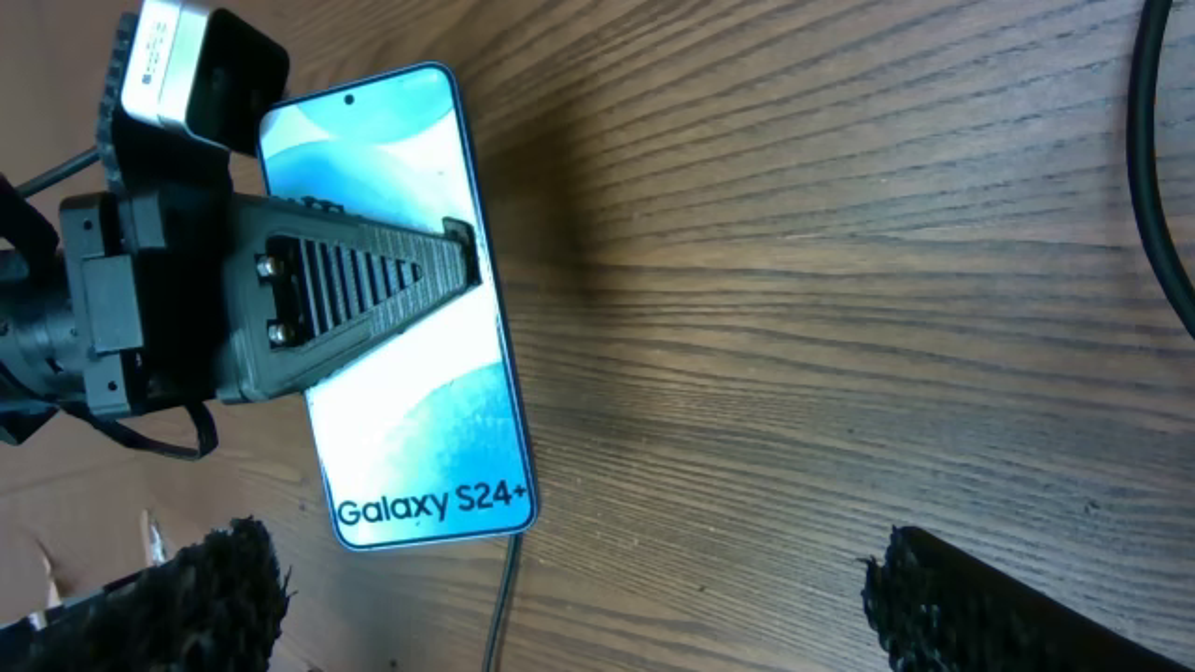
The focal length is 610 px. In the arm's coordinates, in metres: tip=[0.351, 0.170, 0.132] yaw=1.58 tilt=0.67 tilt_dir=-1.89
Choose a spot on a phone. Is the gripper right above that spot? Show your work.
Phone: at (363, 142)
Going straight down, the gripper lands at: (845, 362)
Error right in the image ≈ -0.135 m
Error up in the image ≈ 0.071 m
Image right, in the arm's axes = (cos(yaw), sin(yaw)) = (cos(1.58), sin(1.58)) = (-0.009, 1.000)
Image up, in the arm's axes = (-sin(yaw), cos(yaw)) = (-1.000, -0.009)
Move = error right · image right + error up · image up = -0.135 · (-0.009, 1.000) + 0.071 · (-1.000, -0.009) = (-0.070, -0.136) m
Target = tip + move = (0.351, 0.170) + (-0.070, -0.136) = (0.281, 0.034) m
Length of the move = √((-0.070)² + (-0.136)²) = 0.153 m
Lined up (within 0.02 m)? 0.153 ≥ 0.02, so no
